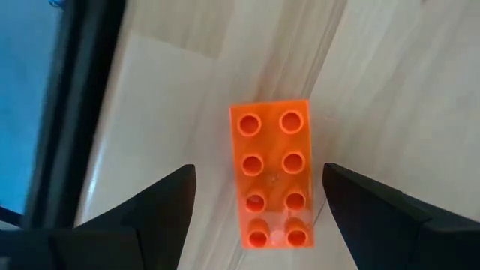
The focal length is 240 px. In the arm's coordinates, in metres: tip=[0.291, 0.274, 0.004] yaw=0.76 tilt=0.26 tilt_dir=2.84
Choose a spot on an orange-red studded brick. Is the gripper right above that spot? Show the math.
Orange-red studded brick: at (271, 174)
Going straight down, the gripper lands at: (262, 174)
Gap right in the picture ≈ 0.003 m
Gap up in the picture ≈ 0.004 m
Picture right, in the arm's axes = (cos(yaw), sin(yaw)) = (cos(0.76), sin(0.76)) = (0.725, 0.689)
Picture up, in the arm's axes = (-sin(yaw), cos(yaw)) = (-0.689, 0.725)
Move = gap right * picture right + gap up * picture up = 0.003 * (0.725, 0.689) + 0.004 * (-0.689, 0.725) = (-0.001, 0.005) m
New position = tip + move = (0.291, 0.274) + (-0.001, 0.005) = (0.290, 0.279) m
Length of the move = sqrt((-0.001)^2 + 0.005^2) = 0.005 m
Lined up (within 0.02 m)? 0.005 < 0.02, so yes
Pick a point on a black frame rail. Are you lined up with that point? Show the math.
Black frame rail: at (71, 112)
Going straight down, the gripper lands at: (262, 174)
Gap right in the picture ≈ -0.098 m
Gap up in the picture ≈ 0.027 m
Picture right, in the arm's axes = (cos(yaw), sin(yaw)) = (cos(0.76), sin(0.76)) = (0.725, 0.689)
Picture up, in the arm's axes = (-sin(yaw), cos(yaw)) = (-0.689, 0.725)
Move = gap right * picture right + gap up * picture up = -0.098 * (0.725, 0.689) + 0.027 * (-0.689, 0.725) = (-0.090, -0.048) m
New position = tip + move = (0.291, 0.274) + (-0.090, -0.048) = (0.201, 0.226) m
Length of the move = sqrt((-0.090)^2 + (-0.048)^2) = 0.102 m
Lined up (within 0.02 m)? 0.102 >= 0.02, so no
